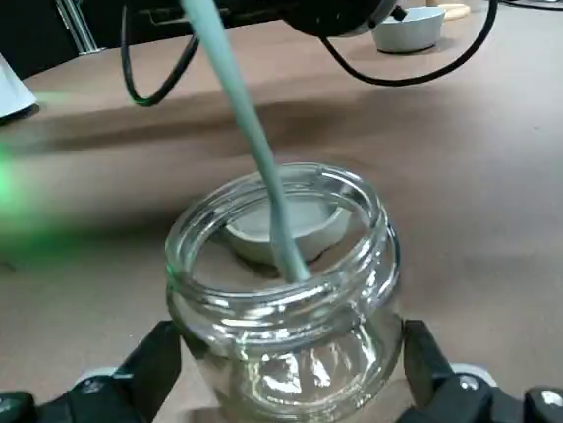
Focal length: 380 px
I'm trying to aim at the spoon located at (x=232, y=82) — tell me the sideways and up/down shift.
left 1 inch, then up 4 inches

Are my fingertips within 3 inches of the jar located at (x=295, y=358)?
yes

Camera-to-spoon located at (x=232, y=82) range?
5 inches

